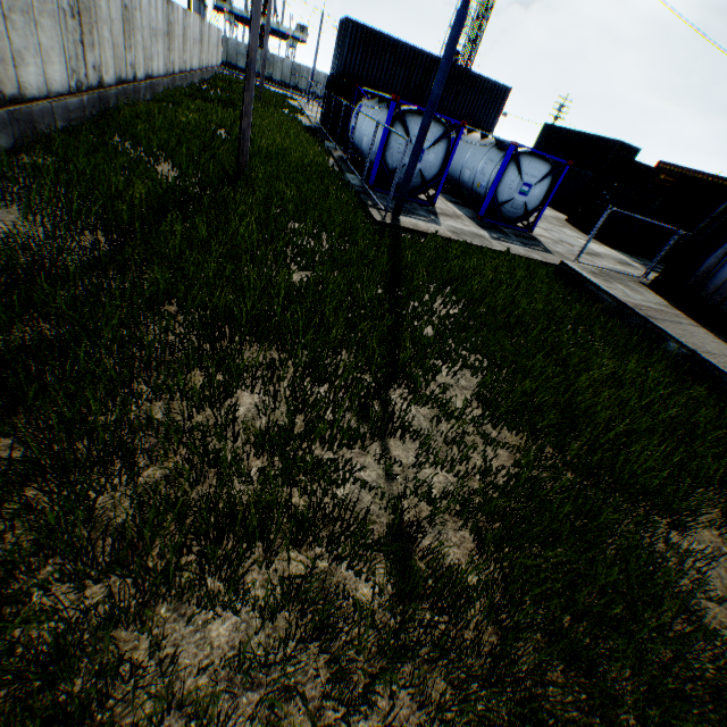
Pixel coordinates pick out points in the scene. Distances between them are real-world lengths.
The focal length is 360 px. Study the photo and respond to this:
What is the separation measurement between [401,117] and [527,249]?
6631mm

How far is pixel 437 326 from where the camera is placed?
6.69 metres

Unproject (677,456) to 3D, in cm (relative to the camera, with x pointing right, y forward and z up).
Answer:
(438, 507, -129)

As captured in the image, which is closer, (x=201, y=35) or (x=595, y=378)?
(x=595, y=378)

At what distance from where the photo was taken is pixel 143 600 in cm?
235

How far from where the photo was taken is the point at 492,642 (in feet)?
9.25

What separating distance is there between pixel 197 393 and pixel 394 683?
279cm

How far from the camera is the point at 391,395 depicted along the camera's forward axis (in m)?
4.84

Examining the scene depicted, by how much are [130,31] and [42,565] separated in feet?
57.5

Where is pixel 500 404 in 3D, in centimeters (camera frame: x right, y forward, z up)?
(188, 499, -57)

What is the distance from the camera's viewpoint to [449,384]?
5070 mm

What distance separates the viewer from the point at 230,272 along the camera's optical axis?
19.2ft

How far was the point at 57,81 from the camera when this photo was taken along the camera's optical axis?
28.1 feet

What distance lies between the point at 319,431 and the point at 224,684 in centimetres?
198

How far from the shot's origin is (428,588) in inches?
114

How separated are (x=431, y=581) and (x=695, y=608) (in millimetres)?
2573

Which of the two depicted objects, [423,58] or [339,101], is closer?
[339,101]

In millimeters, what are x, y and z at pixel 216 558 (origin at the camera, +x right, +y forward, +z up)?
(-1016, 2512, -1346)

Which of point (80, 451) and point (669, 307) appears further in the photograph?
point (669, 307)

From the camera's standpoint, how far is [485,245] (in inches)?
452

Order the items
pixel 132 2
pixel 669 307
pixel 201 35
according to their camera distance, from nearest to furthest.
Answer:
pixel 669 307
pixel 132 2
pixel 201 35

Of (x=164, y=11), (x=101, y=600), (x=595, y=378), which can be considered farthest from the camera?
(x=164, y=11)

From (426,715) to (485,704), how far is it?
39 centimetres
